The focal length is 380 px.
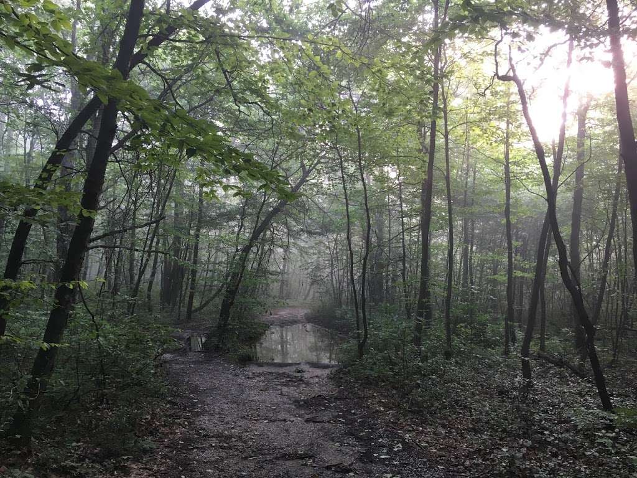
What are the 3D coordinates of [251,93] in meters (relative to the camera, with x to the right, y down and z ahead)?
(-1.01, -2.20, 5.72)

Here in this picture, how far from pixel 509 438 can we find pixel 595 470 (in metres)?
1.34

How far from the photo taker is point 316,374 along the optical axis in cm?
1089

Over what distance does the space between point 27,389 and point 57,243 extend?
236 inches

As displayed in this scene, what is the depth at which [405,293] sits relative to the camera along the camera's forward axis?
1246cm

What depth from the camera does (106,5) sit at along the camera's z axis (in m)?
6.02

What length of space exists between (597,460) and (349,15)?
11567 mm

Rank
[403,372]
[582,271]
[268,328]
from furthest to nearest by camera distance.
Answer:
[582,271], [268,328], [403,372]

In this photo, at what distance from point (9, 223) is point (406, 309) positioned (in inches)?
428

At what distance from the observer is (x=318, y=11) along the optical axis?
42.3 feet

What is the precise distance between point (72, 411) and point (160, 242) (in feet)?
57.4

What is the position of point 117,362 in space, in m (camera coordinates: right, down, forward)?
(-3.74, 2.30, 7.02)

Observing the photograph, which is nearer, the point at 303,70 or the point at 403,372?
the point at 303,70

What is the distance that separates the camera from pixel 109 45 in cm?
588

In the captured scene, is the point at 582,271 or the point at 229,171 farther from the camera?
the point at 582,271

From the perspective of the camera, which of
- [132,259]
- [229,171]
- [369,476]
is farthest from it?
[132,259]

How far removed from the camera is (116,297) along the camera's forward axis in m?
8.26

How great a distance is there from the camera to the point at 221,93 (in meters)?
5.61

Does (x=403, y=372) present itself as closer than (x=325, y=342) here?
Yes

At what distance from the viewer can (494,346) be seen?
12406mm

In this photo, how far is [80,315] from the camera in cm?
658

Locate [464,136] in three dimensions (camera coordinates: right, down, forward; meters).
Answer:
(4.97, -3.47, 12.80)

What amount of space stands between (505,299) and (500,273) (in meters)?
5.65
